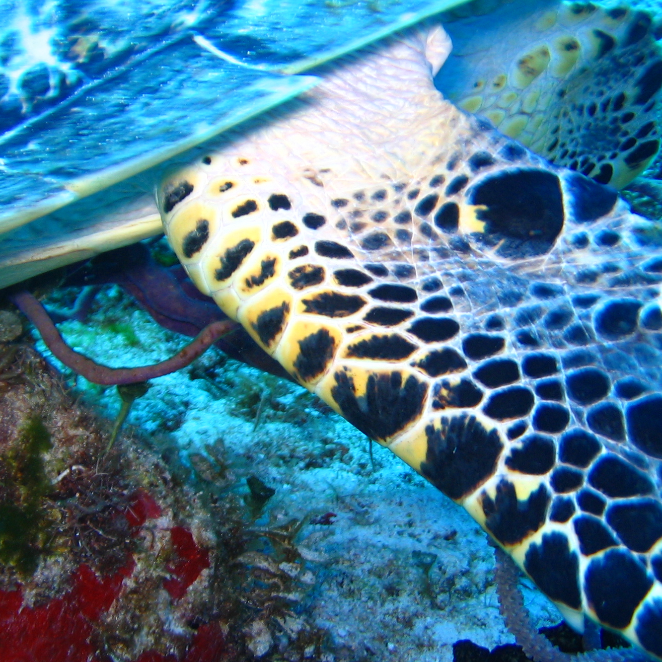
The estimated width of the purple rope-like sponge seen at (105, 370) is 1.2 centimetres.
